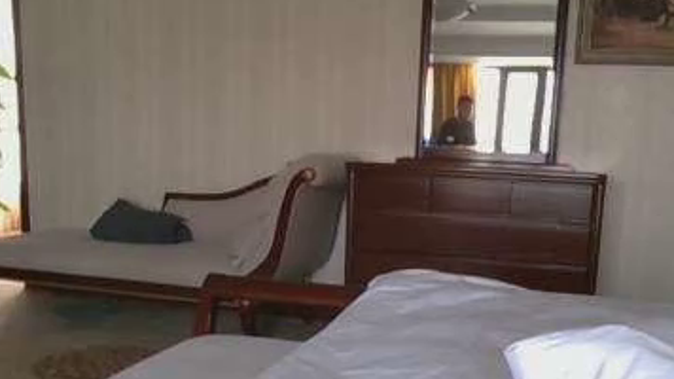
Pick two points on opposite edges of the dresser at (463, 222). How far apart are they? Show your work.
Real size ≈ 108.9 cm
Opposite edges: (349, 218), (598, 228)
Size in the image = √((598 - 349)² + (228 - 218)²) = 249 px
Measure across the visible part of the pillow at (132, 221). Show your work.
Real size ≈ 43.3 cm
Opposite edges: (100, 219), (187, 226)
Size in the image = √((187 - 100)² + (226 - 219)²) = 87 px
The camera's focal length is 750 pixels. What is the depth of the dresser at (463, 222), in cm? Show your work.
Distance = focal length · real size / size in the image = 750 · 108.9 / 249 = 328.0 cm
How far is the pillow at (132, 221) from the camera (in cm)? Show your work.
Distance = focal length · real size / size in the image = 750 · 43.3 / 87 = 373.3 cm
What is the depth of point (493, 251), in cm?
324.6
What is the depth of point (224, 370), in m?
1.64
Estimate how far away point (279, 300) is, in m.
1.96
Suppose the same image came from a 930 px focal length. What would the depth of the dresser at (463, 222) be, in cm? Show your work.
Distance = focal length · real size / size in the image = 930 · 108.9 / 249 = 406.7 cm
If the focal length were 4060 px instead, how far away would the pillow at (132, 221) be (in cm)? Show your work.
Distance = focal length · real size / size in the image = 4060 · 43.3 / 87 = 2020.7 cm
